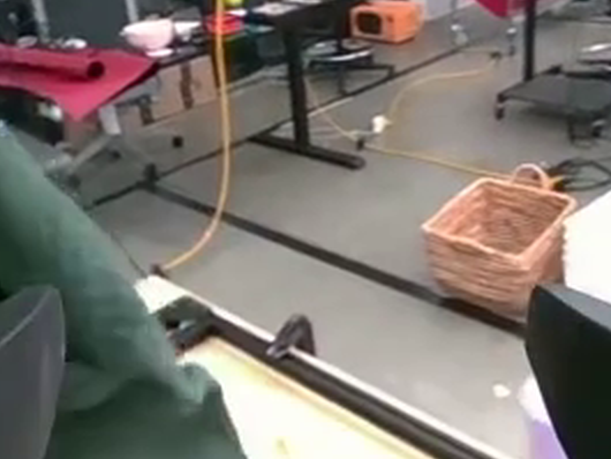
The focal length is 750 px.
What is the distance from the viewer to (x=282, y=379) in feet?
2.835

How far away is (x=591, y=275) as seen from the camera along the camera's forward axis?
227.0cm

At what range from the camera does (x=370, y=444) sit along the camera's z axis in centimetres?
76.6

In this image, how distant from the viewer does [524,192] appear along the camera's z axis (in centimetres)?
270.1

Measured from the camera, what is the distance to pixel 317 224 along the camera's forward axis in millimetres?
3131

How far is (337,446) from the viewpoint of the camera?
2.521 ft

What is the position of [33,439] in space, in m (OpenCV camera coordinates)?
(-0.034, 0.026, 0.092)

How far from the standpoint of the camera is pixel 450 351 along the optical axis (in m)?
2.334

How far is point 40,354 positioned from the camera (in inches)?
3.65

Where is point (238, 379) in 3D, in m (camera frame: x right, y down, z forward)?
(-0.079, 0.171, 0.869)

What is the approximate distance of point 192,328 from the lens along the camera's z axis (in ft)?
3.076

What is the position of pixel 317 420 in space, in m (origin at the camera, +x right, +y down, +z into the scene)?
(0.010, 0.199, 0.800)
